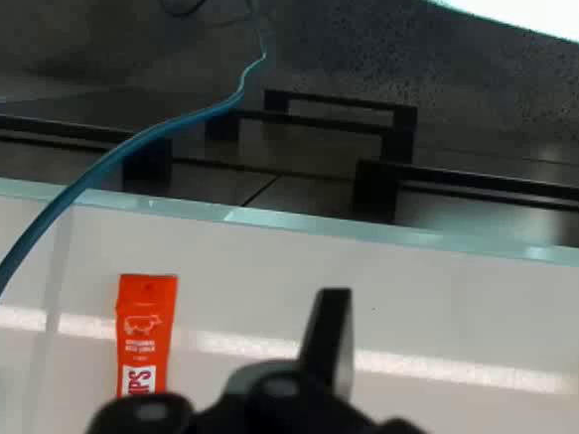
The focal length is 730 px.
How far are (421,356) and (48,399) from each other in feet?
0.793

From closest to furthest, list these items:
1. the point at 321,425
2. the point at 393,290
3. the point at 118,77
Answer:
1. the point at 321,425
2. the point at 393,290
3. the point at 118,77

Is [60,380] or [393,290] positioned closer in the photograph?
[393,290]

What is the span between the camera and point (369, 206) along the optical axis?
0.538 meters

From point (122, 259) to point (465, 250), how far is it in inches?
8.14

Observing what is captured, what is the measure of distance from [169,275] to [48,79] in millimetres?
984

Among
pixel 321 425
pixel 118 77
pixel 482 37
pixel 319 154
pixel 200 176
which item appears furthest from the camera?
pixel 118 77

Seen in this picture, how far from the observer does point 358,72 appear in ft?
4.041

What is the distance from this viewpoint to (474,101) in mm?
1201

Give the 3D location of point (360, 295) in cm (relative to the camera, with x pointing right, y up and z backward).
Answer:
(4.3, -4.8, -44.0)

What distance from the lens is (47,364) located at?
489 mm

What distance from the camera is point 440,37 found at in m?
1.192

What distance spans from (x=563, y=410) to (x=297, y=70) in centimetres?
91.2

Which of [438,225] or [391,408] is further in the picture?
[438,225]

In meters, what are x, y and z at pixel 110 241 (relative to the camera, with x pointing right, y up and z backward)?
(-0.105, -0.015, -0.461)

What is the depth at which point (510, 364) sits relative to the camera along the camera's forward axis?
43.2 cm

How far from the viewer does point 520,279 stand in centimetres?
41.9

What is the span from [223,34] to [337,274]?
0.907 m

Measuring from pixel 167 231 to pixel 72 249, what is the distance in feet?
0.196

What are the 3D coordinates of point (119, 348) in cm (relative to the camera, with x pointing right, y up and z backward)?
(-10.1, -8.0, -46.2)

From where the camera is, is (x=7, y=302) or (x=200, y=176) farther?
(x=200, y=176)

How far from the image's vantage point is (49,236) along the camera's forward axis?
18.42 inches

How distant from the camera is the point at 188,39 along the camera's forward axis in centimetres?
128.4
